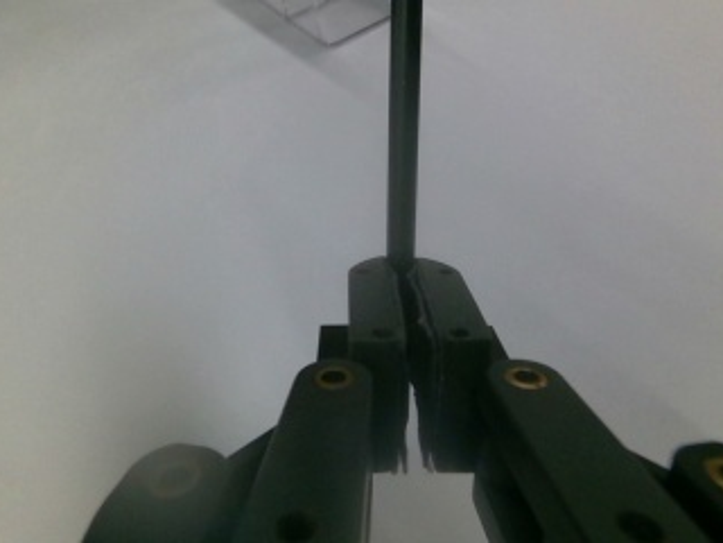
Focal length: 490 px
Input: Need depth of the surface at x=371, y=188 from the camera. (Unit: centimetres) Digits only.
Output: 21.4
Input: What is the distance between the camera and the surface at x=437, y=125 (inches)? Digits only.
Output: 9.2
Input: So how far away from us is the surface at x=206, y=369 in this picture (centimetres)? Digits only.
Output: 17.2
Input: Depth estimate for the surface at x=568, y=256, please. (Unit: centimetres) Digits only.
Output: 18.7
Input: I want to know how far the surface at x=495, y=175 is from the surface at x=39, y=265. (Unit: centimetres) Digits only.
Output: 19.8
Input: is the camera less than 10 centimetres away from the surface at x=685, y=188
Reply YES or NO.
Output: NO
